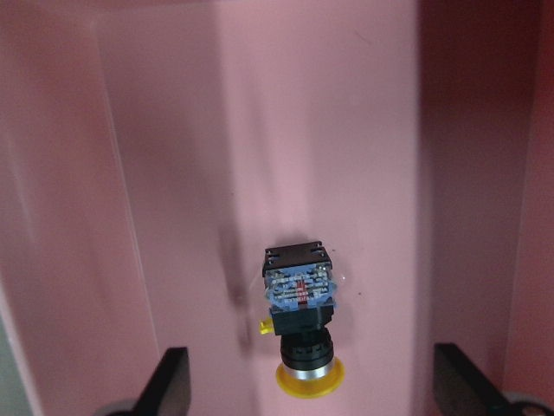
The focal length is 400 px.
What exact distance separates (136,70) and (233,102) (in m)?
0.048

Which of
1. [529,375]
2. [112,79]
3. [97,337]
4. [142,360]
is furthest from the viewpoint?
[529,375]

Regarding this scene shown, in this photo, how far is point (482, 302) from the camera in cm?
24.1

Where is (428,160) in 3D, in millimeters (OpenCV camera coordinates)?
(80, -26, 214)

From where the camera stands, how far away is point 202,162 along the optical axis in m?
0.206

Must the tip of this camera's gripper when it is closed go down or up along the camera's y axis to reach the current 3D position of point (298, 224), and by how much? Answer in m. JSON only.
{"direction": "up", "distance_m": 0.050}

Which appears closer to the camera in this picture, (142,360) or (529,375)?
(142,360)

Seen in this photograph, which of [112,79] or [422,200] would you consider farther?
[422,200]

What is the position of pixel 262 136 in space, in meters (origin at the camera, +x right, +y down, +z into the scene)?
(-0.008, -0.037, 0.205)

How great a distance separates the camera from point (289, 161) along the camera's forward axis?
210mm

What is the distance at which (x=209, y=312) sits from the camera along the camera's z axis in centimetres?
23.1

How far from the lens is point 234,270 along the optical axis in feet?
0.738

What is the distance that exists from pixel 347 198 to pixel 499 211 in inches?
3.44

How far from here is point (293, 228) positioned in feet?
0.723

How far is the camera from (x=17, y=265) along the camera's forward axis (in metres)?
0.124

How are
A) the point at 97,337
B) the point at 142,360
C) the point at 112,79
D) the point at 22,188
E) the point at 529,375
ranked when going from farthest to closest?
the point at 529,375 > the point at 142,360 > the point at 112,79 > the point at 97,337 > the point at 22,188

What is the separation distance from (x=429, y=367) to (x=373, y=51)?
0.629ft

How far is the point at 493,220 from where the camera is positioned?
226 mm

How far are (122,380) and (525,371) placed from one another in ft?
0.750

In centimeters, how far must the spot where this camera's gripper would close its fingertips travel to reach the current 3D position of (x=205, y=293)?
8.6

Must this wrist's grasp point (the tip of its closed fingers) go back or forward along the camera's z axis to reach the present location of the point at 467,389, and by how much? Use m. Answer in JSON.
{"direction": "back", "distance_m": 0.043}

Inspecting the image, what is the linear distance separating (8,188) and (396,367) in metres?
0.229

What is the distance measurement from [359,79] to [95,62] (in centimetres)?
12.6

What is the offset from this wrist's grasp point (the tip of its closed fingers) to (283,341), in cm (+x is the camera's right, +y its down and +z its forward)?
(-0.9, 1.2, 5.3)

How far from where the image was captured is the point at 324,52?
196mm

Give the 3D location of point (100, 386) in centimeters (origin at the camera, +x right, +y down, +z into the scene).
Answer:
(-7.5, 7.5, 16.9)
